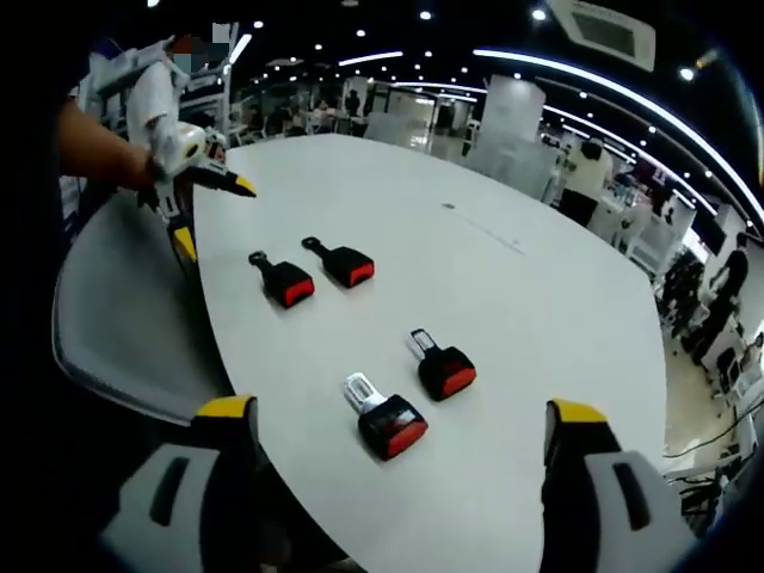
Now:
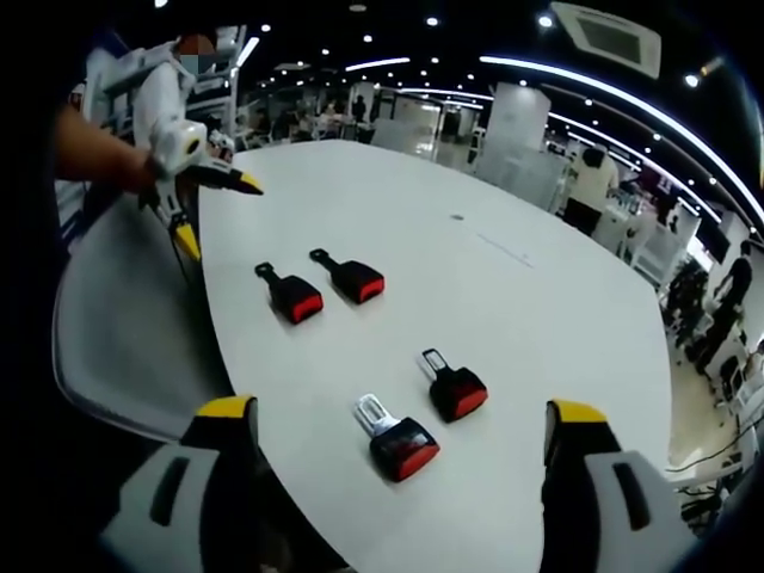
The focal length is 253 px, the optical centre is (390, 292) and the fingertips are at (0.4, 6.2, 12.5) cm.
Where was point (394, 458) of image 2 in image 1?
[382, 435]
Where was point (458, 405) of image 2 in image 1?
[446, 382]
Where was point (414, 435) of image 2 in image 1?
[402, 411]
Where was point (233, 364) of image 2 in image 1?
[228, 356]
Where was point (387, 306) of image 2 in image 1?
[377, 289]
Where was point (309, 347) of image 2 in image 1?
[301, 330]
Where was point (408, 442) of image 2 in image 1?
[396, 419]
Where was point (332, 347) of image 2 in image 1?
[322, 330]
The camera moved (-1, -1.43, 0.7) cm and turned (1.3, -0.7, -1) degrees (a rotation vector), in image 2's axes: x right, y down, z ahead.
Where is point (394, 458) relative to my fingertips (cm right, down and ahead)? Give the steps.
In image 1: (382, 435)
Lens distortion: too large to triangulate
Depth: about 17.6 cm
Right of the camera: about 0.3 cm
Down from the camera: about 13.6 cm
From the fingertips = (right, down, depth) - fingertips = (0.3, 13.6, 17.6) - (0.4, 6.2, 12.5) = (-0.1, 7.4, 5.1) cm
Is that point where the fingertips would close? no
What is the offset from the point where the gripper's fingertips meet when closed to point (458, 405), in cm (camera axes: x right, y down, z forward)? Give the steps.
In image 1: (446, 382)
Lens distortion: too large to triangulate
Depth: about 22.3 cm
Right of the camera: about 6.7 cm
Down from the camera: about 11.0 cm
From the fingertips = (right, down, depth) - fingertips = (6.7, 11.0, 22.3) - (0.4, 6.2, 12.5) = (6.3, 4.8, 9.8) cm
Is that point where the fingertips would close? no
